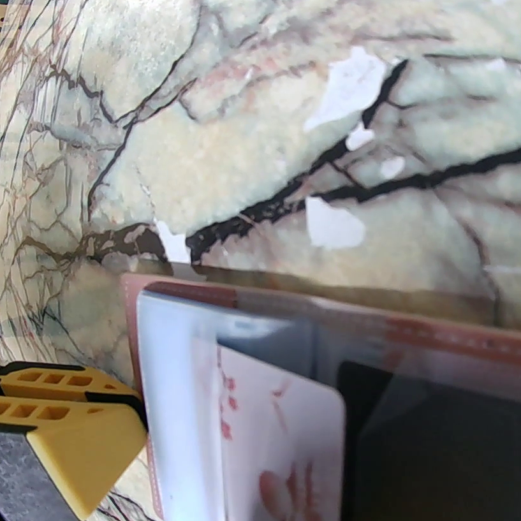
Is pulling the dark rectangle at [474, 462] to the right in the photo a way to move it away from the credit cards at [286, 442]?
Yes.
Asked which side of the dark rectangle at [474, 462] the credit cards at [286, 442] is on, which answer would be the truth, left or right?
Left.
